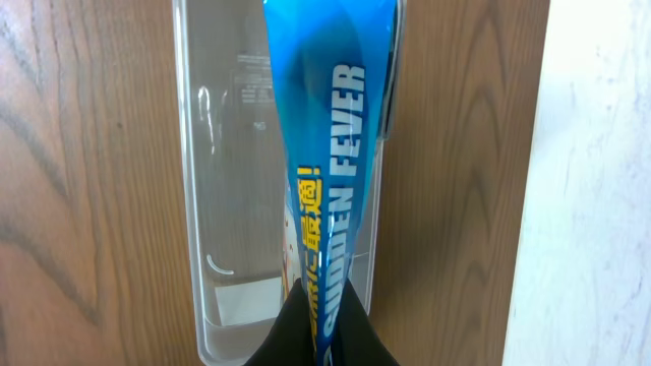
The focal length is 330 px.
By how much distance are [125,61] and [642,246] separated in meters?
0.524

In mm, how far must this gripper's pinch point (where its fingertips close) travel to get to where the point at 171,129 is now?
227

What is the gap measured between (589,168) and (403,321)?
0.294 m

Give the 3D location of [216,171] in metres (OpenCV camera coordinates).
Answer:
(-0.094, -0.009, 0.290)

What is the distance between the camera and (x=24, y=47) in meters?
0.221

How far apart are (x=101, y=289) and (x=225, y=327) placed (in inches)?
4.55

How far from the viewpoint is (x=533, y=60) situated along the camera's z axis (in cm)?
41.5

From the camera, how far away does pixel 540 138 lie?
436 millimetres

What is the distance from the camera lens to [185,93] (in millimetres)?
266

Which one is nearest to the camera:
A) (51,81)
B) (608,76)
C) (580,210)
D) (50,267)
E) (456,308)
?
(51,81)

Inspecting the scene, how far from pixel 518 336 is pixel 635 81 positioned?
390mm

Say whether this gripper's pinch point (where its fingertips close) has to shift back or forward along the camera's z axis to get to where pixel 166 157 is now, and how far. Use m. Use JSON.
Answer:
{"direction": "forward", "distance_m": 0.177}

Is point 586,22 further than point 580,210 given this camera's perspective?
No

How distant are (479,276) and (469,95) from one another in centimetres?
26.1

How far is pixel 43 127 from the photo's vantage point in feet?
0.770

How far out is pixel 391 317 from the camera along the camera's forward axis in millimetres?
423

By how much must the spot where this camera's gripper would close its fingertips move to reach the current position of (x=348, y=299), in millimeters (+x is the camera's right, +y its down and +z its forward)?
(6, -8, -18)

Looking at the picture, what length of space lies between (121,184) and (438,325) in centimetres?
43.4

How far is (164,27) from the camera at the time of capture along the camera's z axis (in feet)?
0.819

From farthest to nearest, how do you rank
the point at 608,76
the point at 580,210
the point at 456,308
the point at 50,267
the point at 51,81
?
the point at 456,308, the point at 580,210, the point at 608,76, the point at 50,267, the point at 51,81

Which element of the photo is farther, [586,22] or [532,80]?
[532,80]

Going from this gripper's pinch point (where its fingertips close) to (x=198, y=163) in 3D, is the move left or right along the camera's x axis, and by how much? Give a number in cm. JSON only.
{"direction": "left", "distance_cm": 10.6}

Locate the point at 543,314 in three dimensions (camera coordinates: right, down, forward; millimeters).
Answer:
(318, 191, 469)

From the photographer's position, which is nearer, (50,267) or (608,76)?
(50,267)

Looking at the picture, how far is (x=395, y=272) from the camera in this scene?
40.7 cm

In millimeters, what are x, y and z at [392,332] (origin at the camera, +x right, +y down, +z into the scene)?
(91, 198, 430)

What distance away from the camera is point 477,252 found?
0.461m
